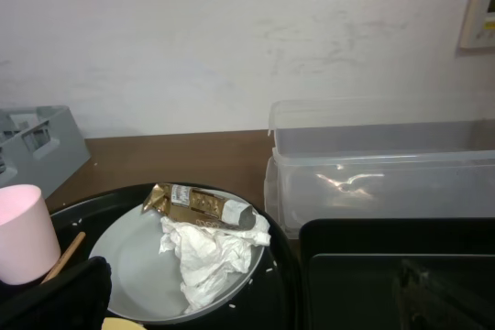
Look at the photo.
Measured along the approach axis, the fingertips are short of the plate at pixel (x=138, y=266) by 171 millimetres.
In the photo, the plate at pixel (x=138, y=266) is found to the left of the gripper.
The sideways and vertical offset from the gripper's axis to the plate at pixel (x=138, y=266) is 121 millimetres to the left and 161 millimetres down.
